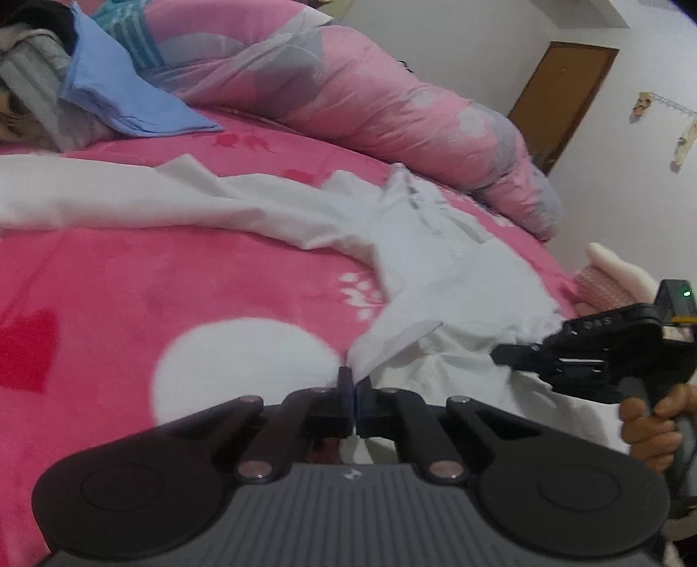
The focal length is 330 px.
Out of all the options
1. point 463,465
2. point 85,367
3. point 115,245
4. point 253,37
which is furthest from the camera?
point 253,37

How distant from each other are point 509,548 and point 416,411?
0.05 m

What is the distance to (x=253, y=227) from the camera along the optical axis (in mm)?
238

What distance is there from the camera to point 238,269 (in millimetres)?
206

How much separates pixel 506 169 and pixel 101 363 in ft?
3.29

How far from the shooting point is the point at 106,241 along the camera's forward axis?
0.16 metres

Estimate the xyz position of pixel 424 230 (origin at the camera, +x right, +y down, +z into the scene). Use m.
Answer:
(0.102, -0.095, 0.439)

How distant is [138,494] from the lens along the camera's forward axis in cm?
4.5

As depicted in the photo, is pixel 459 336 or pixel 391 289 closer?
pixel 459 336

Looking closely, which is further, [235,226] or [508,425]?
[235,226]

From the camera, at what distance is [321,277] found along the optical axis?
0.814 feet

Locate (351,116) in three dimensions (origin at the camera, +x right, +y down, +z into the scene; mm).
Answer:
(0, -353, 561)

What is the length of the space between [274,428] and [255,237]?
0.634 feet

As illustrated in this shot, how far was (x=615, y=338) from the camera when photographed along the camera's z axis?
6.43 inches

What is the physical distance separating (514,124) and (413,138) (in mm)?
2190

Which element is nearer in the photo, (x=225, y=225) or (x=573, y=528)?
(x=573, y=528)

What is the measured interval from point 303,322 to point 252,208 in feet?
0.33

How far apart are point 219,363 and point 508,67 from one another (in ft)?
9.82

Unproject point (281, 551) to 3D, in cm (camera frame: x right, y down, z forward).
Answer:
(-1.1, 4.0, 3.9)

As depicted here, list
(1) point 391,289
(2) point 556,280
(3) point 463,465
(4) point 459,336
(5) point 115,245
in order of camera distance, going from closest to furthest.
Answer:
(3) point 463,465
(5) point 115,245
(4) point 459,336
(1) point 391,289
(2) point 556,280

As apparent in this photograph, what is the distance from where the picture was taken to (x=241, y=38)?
41.9 centimetres

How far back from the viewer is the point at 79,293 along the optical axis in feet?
0.41

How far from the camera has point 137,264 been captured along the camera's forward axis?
0.16 meters
